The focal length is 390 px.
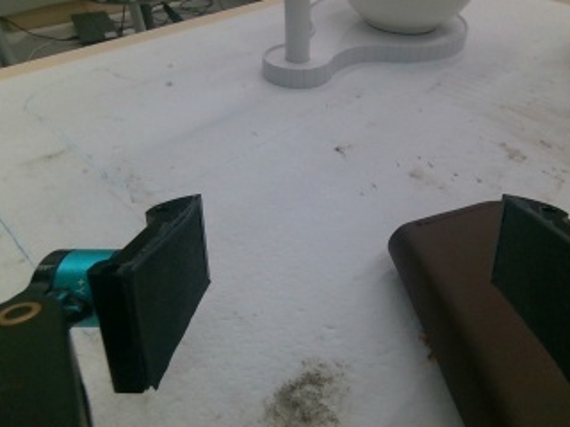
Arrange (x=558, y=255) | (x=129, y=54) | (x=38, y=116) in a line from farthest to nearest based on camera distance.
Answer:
(x=129, y=54)
(x=38, y=116)
(x=558, y=255)

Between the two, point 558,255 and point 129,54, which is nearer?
point 558,255

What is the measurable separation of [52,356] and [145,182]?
0.600 feet

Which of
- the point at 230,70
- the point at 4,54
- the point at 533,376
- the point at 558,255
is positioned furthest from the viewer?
the point at 4,54

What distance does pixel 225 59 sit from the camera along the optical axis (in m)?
0.355

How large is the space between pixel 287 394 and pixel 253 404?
0.012m

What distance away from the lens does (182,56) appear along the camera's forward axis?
361 millimetres

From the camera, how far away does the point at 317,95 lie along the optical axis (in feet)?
1.002

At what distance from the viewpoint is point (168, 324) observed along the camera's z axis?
83 millimetres

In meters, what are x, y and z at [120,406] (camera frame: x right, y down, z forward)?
(-0.057, 0.068, 0.139)

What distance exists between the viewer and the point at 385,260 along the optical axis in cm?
18.4

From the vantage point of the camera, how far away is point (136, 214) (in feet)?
0.687

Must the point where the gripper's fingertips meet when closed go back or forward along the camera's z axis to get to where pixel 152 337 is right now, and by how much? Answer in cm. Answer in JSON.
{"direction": "back", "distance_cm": 3.7}

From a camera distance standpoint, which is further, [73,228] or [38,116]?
[38,116]

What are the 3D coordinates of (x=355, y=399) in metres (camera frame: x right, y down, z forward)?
(0.026, 0.067, 0.138)

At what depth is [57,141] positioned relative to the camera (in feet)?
0.853

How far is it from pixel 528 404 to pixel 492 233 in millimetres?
72

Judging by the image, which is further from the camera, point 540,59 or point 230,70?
point 540,59

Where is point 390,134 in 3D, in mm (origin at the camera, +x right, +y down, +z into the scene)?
(74, -55, 264)

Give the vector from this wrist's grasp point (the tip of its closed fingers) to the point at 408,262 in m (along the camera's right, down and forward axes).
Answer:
(0.033, 0.013, 0.045)

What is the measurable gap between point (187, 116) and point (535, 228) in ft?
0.802

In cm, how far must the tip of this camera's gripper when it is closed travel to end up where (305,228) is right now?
8.8

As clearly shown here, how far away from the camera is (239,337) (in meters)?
0.157

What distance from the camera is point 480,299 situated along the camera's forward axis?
0.135m

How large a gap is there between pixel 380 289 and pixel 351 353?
34 millimetres

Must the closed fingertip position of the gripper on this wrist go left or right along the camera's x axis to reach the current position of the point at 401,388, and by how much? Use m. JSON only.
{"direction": "right", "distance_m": 0.025}

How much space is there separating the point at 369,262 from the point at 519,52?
0.338m
